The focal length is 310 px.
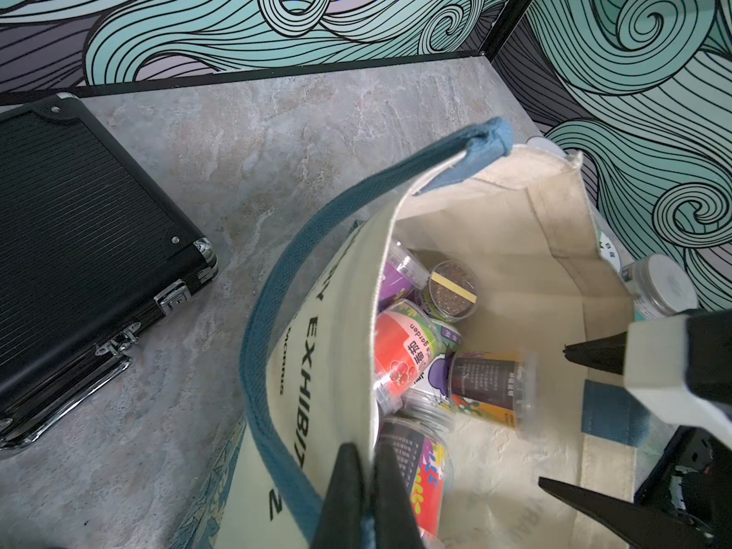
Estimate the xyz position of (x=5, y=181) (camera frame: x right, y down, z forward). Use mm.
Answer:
(-292, -71, 246)

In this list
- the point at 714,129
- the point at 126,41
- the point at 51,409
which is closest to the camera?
the point at 51,409

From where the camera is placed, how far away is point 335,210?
147 millimetres

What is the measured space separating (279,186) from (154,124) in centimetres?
16.2

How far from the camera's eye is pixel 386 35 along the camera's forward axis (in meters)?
0.563

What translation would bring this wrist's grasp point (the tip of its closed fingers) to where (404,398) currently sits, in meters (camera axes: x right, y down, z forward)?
(0.034, 0.048, 0.170)

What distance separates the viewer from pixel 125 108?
1.225 feet

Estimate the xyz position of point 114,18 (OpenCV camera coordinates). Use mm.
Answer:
(-289, -275, 354)

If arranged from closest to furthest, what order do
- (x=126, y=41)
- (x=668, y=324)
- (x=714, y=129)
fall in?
(x=668, y=324), (x=126, y=41), (x=714, y=129)

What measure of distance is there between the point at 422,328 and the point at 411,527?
18.9 centimetres

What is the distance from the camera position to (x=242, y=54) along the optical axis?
46.0 cm

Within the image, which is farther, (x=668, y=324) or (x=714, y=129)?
(x=714, y=129)

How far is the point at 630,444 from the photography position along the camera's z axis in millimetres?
237

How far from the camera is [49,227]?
244 millimetres

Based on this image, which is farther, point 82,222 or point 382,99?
point 382,99

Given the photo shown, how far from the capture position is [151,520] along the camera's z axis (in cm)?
24.2

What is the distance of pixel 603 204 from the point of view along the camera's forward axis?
65.3 centimetres

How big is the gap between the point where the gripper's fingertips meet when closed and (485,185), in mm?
179

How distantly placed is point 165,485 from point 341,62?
602 millimetres

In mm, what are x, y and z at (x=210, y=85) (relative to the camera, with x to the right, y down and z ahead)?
(-215, -245, 426)

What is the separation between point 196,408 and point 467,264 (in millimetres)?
285

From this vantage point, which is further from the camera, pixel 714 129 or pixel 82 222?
pixel 714 129

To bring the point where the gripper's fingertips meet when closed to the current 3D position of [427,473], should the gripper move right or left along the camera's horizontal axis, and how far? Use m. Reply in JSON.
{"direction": "right", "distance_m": 0.043}

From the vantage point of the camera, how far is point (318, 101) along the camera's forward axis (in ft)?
1.572

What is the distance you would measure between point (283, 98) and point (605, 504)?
0.531m

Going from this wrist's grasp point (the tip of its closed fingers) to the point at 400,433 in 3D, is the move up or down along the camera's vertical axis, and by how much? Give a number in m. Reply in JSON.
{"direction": "down", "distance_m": 0.056}

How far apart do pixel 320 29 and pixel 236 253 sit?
379 millimetres
